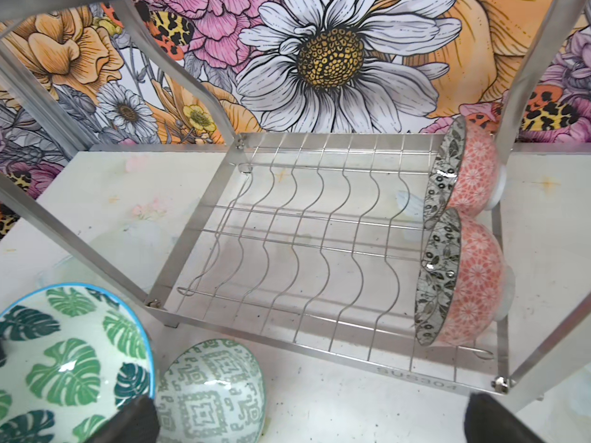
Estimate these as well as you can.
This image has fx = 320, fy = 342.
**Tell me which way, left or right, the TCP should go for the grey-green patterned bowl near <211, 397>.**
Left.

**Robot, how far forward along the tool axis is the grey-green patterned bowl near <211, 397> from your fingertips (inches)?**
Approx. 6.6 in.

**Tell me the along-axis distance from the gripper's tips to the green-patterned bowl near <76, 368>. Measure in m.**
Approx. 0.103 m.

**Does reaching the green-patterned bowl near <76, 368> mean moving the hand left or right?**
Left.

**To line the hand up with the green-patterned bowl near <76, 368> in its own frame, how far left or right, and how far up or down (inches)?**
Left: 6.6 in; down: 3.8 in.

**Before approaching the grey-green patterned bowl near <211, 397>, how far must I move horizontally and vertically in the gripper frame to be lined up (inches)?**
Left: 4.1 in; down: 8.5 in.

